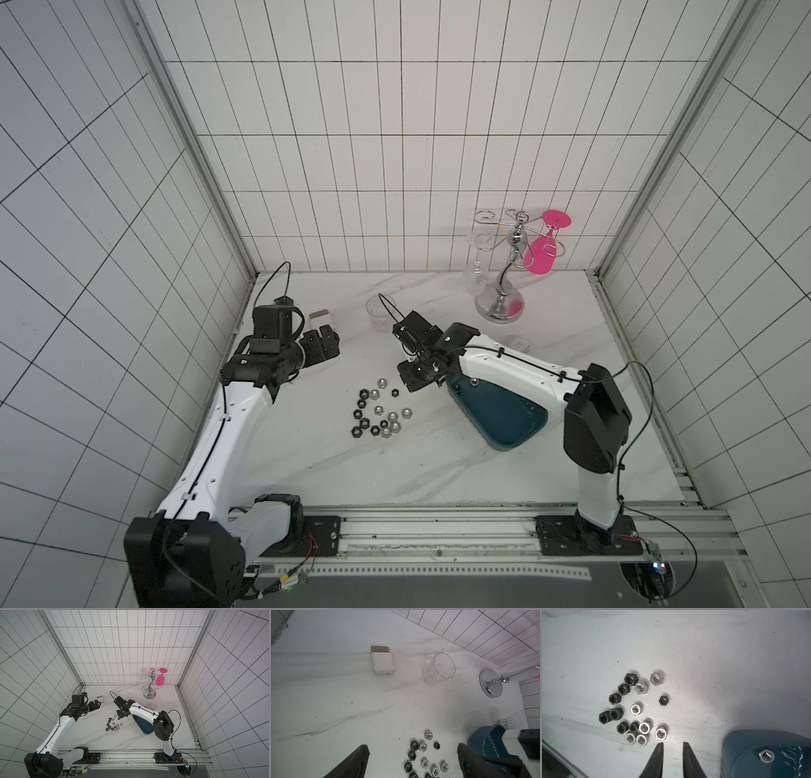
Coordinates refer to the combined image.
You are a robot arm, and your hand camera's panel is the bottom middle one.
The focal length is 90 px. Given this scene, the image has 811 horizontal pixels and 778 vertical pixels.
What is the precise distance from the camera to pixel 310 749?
20.4 cm

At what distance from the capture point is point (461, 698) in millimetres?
404

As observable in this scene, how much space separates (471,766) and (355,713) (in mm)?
260

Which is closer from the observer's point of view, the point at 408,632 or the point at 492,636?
the point at 408,632

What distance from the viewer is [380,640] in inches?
12.76

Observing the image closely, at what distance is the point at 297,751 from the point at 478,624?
68.5 cm

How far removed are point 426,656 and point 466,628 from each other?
22.7 centimetres

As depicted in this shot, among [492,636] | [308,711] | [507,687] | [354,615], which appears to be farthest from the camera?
[507,687]

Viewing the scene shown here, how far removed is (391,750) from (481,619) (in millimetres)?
561

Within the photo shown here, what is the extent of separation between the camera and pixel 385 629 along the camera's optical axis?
34.1 cm

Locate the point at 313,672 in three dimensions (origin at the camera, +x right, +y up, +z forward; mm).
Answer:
(-239, 52, 237)

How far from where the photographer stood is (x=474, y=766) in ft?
0.224

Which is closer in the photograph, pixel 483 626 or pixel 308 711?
pixel 308 711

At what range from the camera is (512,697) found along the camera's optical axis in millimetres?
557

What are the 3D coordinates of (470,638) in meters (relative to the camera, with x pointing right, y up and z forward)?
(0.297, 0.254, 0.456)

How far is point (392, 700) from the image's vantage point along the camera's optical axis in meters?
0.293

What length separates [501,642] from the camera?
1.496 feet
